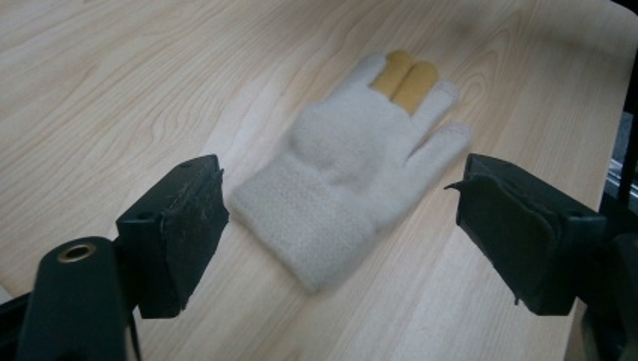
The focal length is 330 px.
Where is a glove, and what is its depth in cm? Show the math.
Pixel: (355, 169)
Edges: (303, 111), (405, 211)
Size in pixels = √((405 − 303)² + (211 − 111)²) = 143 px
Real size ≈ 9.0 cm
Depth = focal length × real size ÷ size in pixels = 330 × 9.0 ÷ 143 = 20.8 cm
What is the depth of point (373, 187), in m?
0.208
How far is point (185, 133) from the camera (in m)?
0.220
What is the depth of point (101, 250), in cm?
6.7
